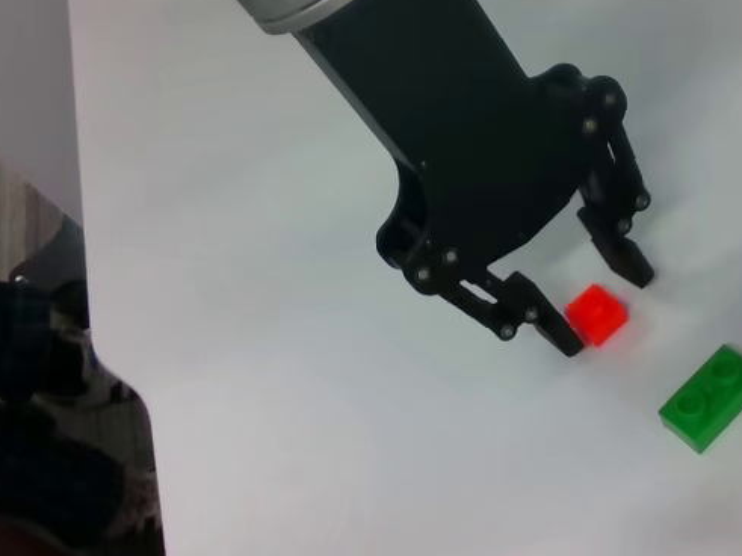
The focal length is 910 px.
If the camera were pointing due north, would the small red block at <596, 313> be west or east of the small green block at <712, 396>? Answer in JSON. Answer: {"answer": "west"}
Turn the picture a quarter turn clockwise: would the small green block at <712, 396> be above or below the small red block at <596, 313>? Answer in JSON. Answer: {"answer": "below"}
